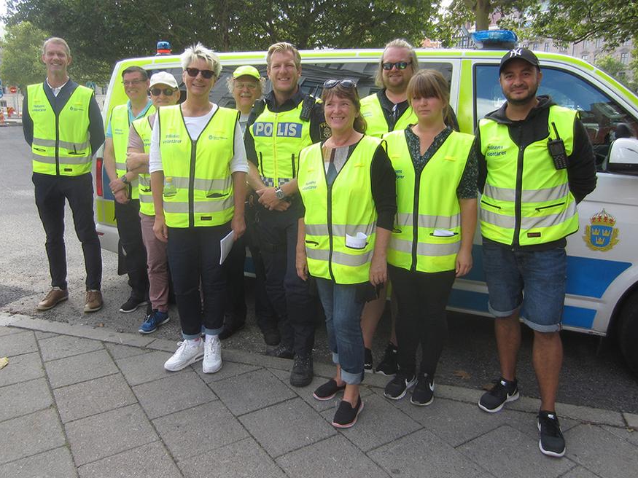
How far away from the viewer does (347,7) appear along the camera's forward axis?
13.9 metres

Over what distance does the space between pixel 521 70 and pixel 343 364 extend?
1732 millimetres

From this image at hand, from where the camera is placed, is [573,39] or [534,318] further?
[573,39]

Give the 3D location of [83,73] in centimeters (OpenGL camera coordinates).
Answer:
(-1097, 773, -2358)

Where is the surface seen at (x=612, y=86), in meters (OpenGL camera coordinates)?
(1.72, 0.90, -3.07)

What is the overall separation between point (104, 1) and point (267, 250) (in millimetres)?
13495

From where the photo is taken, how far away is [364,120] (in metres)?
2.76

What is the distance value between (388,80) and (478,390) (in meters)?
1.93

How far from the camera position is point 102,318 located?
423 centimetres

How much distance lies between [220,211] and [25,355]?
171 cm

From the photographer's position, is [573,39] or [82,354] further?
[573,39]

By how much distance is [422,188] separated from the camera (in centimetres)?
260

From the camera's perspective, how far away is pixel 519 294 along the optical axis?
9.11 ft

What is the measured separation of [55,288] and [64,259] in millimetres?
270

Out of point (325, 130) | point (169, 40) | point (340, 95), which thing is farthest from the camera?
point (169, 40)

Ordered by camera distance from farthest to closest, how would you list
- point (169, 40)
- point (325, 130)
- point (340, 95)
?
point (169, 40)
point (325, 130)
point (340, 95)

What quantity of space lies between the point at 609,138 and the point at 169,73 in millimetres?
3086

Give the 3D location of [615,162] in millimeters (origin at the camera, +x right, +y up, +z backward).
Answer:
(1618, 420, -2861)

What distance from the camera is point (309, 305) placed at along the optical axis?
3.14 m

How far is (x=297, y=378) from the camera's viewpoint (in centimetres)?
314

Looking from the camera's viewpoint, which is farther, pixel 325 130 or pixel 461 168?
pixel 325 130

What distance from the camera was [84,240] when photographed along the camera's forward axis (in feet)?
14.2

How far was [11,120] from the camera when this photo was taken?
152ft
